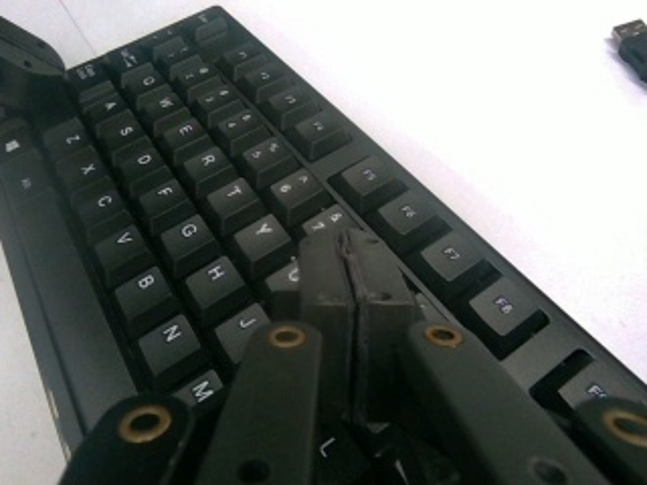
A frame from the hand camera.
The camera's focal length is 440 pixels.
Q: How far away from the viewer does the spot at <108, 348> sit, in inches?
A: about 4.6 inches
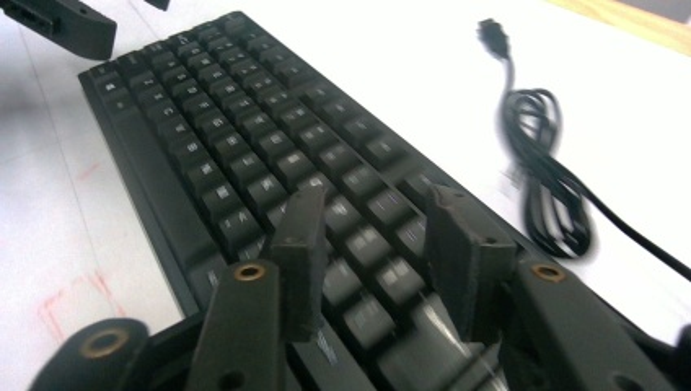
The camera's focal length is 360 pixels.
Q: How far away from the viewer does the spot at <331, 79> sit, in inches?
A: about 9.8 inches
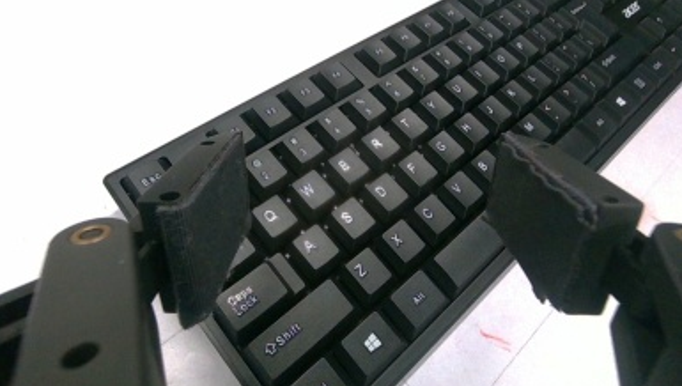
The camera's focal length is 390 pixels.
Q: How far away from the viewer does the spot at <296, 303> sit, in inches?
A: about 5.5 inches
